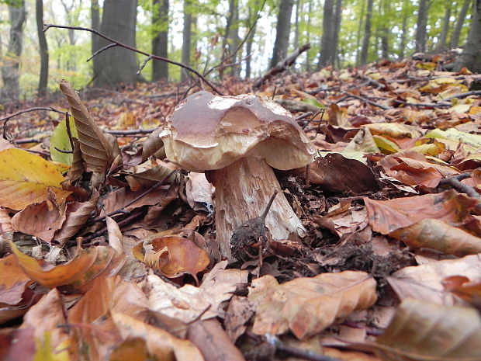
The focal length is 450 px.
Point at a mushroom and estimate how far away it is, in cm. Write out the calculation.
Location: (239, 157)
Edges: (194, 95), (296, 239)
Apparent size = sqrt((296 - 194)**2 + (239 - 95)**2) = 176 px
True size ~ 11.7 cm
Depth = focal length * true size / apparent size = 450 * 11.7 / 176 = 29.9 cm
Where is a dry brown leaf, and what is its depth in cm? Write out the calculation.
Location: (309, 302)
Edges: (257, 311), (375, 289)
Apparent size = sqrt((375 - 257)**2 + (311 - 289)**2) = 120 px
True size ~ 6.2 cm
Depth = focal length * true size / apparent size = 450 * 6.2 / 120 = 23.2 cm
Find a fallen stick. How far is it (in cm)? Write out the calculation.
Location: (282, 65)
Edges: (254, 87), (309, 43)
Apparent size = sqrt((309 - 254)**2 + (87 - 43)**2) = 70 px
True size ~ 14.0 cm
Depth = focal length * true size / apparent size = 450 * 14.0 / 70 = 90.0 cm
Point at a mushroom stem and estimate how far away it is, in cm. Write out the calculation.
Location: (250, 201)
Edges: (207, 171), (298, 239)
Apparent size = sqrt((298 - 207)**2 + (239 - 171)**2) = 114 px
True size ~ 8.2 cm
Depth = focal length * true size / apparent size = 450 * 8.2 / 114 = 32.4 cm
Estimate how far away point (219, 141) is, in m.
0.283
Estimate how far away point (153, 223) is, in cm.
40.1
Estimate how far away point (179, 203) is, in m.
0.414
